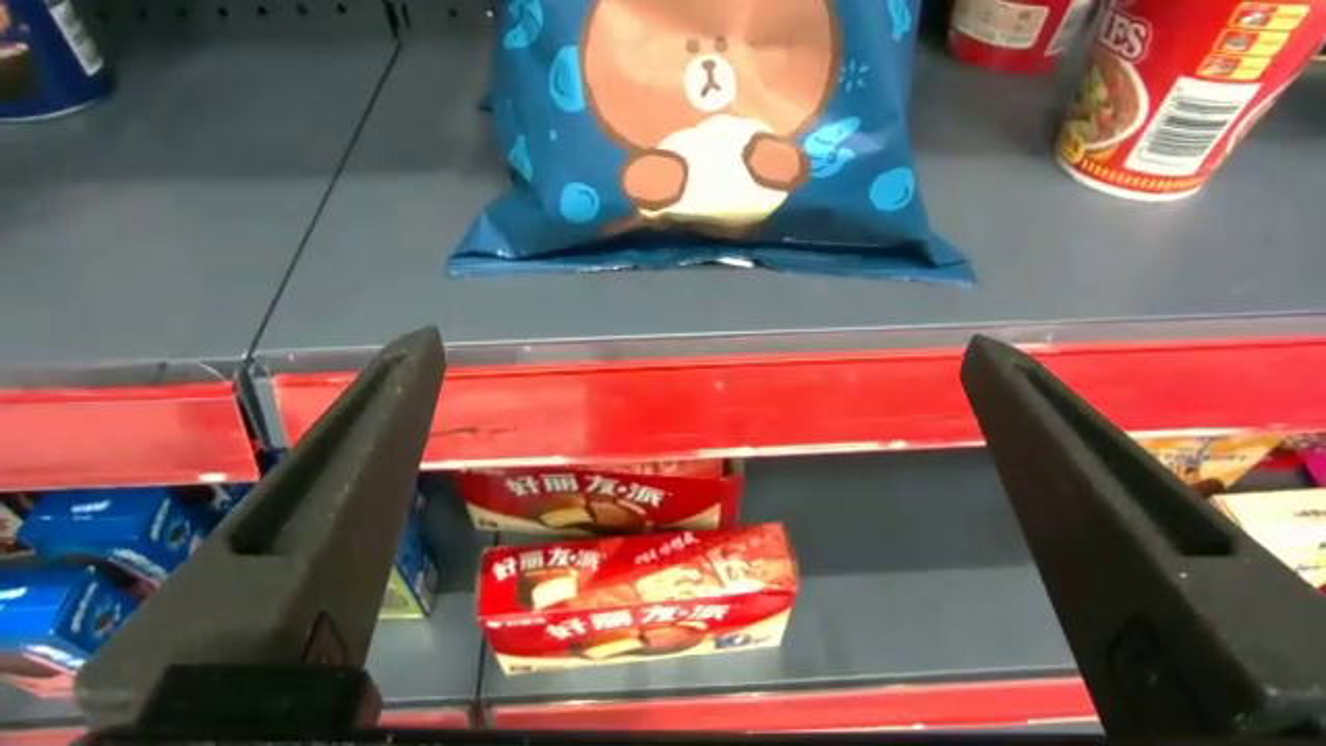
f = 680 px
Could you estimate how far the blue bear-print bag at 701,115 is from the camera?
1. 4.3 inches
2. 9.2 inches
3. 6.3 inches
2
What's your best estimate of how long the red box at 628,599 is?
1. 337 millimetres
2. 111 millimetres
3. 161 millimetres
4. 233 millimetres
4
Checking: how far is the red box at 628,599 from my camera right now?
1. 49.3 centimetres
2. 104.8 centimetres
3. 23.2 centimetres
1
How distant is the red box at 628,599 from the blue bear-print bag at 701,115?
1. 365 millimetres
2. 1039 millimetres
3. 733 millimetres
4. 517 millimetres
1
